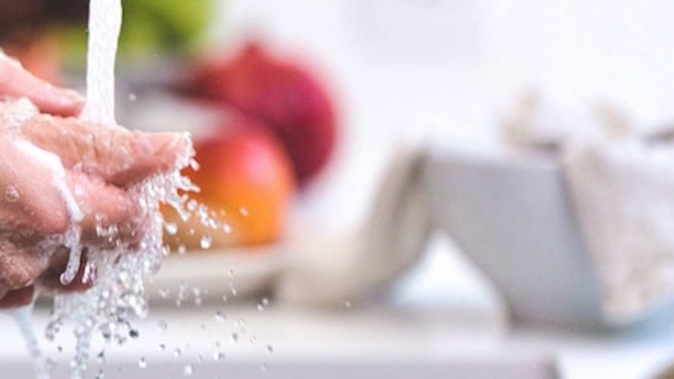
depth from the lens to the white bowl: 42.1 in.
